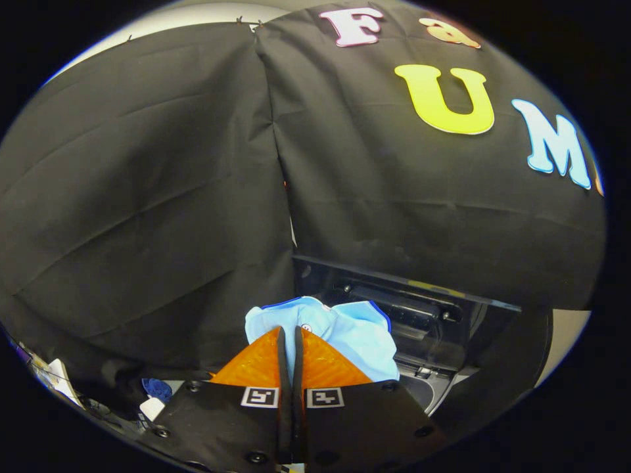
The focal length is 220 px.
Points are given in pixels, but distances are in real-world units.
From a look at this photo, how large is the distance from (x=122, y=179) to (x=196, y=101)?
0.372m

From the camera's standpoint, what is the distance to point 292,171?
30.08 inches

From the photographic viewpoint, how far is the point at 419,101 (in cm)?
51.3

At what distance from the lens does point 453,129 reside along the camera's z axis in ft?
1.668

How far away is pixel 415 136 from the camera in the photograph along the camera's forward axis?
589mm

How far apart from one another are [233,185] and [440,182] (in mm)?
697

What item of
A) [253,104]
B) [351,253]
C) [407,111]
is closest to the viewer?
[407,111]

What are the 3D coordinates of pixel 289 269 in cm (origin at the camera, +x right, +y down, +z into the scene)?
(-10.6, 15.5, 87.8)

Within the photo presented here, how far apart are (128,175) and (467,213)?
1070mm

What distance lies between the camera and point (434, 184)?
24.82 inches

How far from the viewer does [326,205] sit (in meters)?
0.810

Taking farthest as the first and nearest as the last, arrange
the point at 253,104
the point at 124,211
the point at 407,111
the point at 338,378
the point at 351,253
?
the point at 351,253
the point at 253,104
the point at 407,111
the point at 124,211
the point at 338,378

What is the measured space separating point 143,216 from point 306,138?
2.021 ft

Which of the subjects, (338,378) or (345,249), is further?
(345,249)

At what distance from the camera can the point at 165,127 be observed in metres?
0.450

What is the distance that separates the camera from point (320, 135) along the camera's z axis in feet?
2.230

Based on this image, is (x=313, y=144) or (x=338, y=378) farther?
(x=313, y=144)

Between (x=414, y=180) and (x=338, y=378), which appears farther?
(x=414, y=180)

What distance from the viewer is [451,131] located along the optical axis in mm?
515

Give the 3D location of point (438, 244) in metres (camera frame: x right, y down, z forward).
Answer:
(0.452, 0.026, 0.696)

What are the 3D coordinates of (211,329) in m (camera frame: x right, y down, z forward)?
(-0.422, 0.439, 0.733)

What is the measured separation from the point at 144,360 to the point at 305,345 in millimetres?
989

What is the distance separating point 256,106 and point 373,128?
1.382ft
